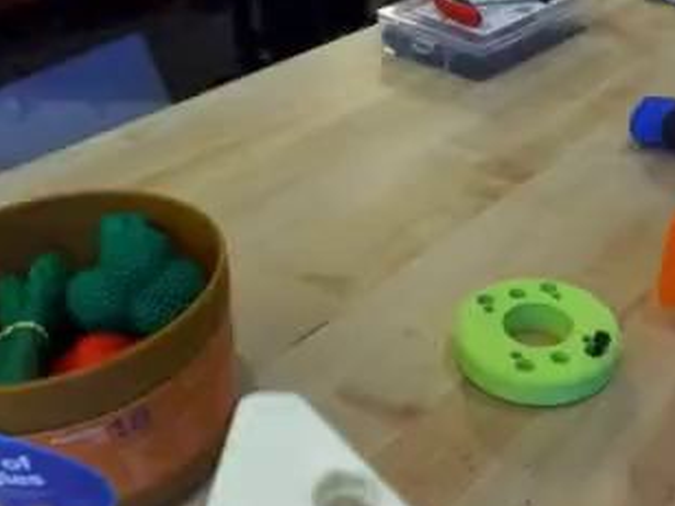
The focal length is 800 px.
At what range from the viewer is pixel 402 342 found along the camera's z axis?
1.462ft

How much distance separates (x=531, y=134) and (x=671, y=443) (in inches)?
13.36

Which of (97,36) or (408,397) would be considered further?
(97,36)

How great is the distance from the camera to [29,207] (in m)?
0.400

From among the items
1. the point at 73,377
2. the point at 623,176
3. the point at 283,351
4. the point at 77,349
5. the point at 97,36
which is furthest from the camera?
the point at 97,36

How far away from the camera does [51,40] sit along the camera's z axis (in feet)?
11.321

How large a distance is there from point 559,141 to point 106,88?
49.73 inches

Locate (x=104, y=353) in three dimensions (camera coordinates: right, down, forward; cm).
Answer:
(-9.8, 4.3, 35.4)

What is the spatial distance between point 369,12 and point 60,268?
247.3cm

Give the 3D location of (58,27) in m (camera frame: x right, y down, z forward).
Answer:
(-1.136, -0.927, 3.565)

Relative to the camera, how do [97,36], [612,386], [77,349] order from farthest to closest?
[97,36]
[612,386]
[77,349]

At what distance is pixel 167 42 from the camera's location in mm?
3353

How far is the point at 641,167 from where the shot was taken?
59.2cm

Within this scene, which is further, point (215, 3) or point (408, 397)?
point (215, 3)

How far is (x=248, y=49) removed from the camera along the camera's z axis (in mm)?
2939

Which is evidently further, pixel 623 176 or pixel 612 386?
pixel 623 176

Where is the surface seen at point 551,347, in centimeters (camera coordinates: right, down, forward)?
(11.1, 4.9, 40.2)

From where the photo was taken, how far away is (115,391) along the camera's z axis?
305 millimetres

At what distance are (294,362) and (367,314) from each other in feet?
0.183

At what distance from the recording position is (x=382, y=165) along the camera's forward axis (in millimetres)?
620

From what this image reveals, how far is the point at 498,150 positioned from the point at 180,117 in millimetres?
274

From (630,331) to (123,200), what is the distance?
10.95 inches

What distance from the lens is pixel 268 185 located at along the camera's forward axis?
60.5 centimetres
